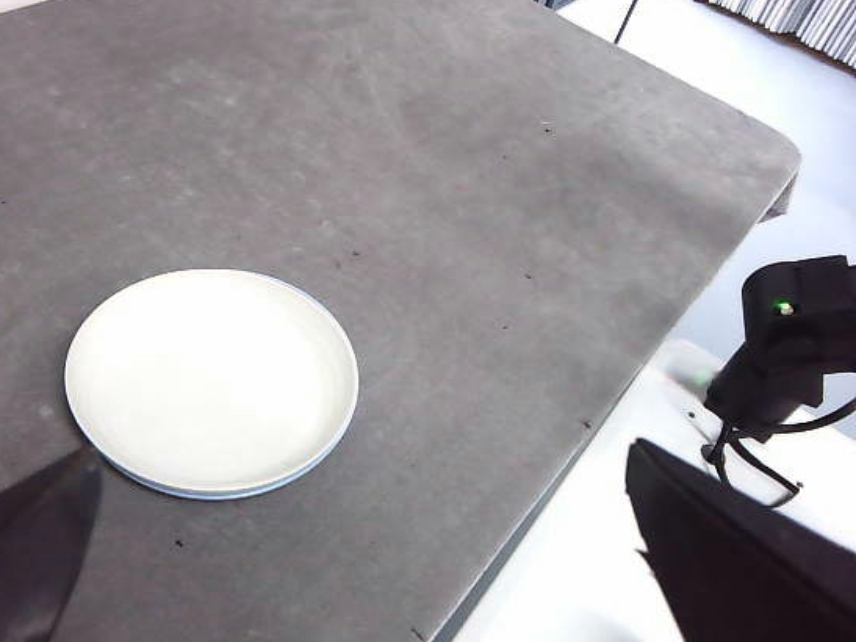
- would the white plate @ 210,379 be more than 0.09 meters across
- Yes
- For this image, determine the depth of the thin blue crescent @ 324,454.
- 0.506 meters
